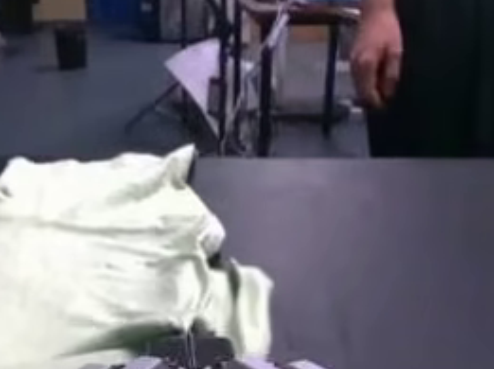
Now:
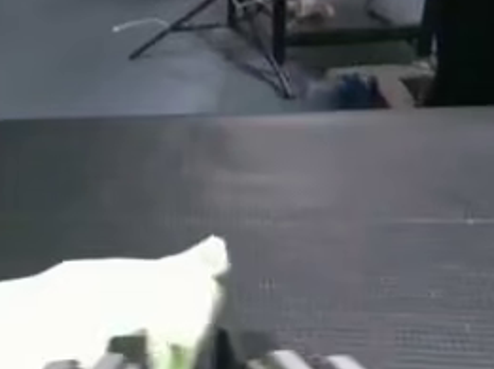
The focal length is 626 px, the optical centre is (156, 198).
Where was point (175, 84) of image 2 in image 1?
hidden
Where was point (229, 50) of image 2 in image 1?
hidden
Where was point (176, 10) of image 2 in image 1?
hidden
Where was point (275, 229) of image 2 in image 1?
[210, 195]
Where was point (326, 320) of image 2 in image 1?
[231, 224]
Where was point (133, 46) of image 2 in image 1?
hidden
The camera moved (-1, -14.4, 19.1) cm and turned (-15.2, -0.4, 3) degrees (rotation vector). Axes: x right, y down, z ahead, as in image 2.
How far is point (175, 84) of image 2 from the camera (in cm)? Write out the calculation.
Match in image 1: hidden, so can't triangulate
Depth ≈ 209.0 cm
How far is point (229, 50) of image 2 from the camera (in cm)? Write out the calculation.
Match in image 1: hidden, so can't triangulate
Depth ≈ 227.0 cm
